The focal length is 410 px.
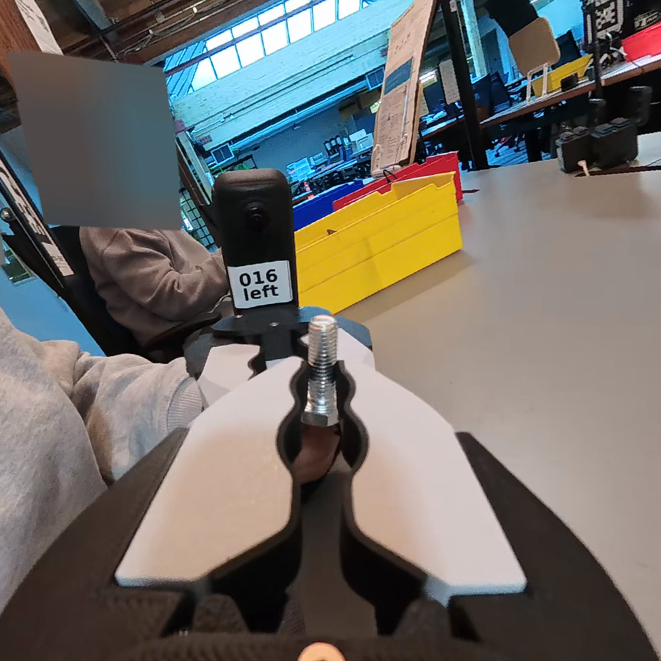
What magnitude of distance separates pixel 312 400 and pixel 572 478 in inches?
6.06

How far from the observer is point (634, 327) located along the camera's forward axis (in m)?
0.299

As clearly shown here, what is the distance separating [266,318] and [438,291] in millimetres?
316

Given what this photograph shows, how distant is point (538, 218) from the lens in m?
0.614

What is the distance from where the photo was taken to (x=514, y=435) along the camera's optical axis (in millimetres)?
249

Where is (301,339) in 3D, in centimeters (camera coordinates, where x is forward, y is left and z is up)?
(21.8, 1.5, -0.6)

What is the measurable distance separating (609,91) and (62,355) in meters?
2.590

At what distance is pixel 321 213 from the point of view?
1461mm

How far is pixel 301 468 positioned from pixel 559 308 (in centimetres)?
26.7

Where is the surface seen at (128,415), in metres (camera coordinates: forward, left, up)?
(0.344, 0.173, -0.074)

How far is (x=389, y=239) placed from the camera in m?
0.583

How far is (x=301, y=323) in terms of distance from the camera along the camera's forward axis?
9.38 inches

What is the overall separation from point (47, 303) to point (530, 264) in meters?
5.164

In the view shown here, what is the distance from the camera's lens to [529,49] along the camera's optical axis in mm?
2576

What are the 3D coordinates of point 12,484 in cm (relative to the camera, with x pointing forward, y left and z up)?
(23.4, 19.0, -9.3)

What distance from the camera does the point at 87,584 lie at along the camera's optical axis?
0.190ft

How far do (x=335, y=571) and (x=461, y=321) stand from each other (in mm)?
283

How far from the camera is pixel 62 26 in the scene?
4983 millimetres
